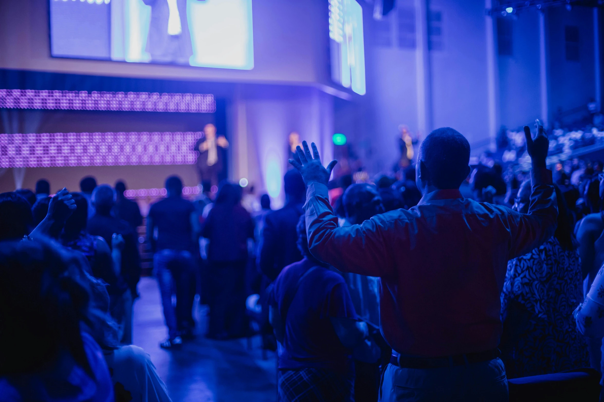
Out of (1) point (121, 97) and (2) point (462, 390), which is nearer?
(2) point (462, 390)

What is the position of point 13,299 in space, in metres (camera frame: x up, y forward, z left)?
(-0.22, 1.05, 0.63)

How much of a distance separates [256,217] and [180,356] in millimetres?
1959

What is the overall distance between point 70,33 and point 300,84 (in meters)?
4.93

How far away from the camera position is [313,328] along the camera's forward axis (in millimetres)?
2027

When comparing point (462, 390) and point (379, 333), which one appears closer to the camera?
point (462, 390)

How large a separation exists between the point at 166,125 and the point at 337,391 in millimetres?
11584

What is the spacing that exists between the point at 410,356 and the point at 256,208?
287 inches

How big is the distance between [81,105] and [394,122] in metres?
10.8

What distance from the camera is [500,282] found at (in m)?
1.52

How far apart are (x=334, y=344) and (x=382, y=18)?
1710 centimetres

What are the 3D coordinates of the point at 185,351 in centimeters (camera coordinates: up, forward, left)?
(-146, 467, 113)

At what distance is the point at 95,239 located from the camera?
297 centimetres

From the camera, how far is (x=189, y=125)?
1287cm

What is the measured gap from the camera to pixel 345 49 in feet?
41.9

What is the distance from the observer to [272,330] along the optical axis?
4.38 m

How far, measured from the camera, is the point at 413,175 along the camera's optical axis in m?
4.46

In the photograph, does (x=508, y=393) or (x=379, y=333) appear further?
(x=379, y=333)

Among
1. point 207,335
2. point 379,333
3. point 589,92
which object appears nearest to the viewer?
point 379,333

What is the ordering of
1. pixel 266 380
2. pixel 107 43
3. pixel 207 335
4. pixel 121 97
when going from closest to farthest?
pixel 266 380 < pixel 207 335 < pixel 107 43 < pixel 121 97

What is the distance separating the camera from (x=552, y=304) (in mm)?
2107

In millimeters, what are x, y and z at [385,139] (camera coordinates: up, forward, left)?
(2253, 17609, -3037)

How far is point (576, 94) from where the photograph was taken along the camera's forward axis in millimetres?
20578
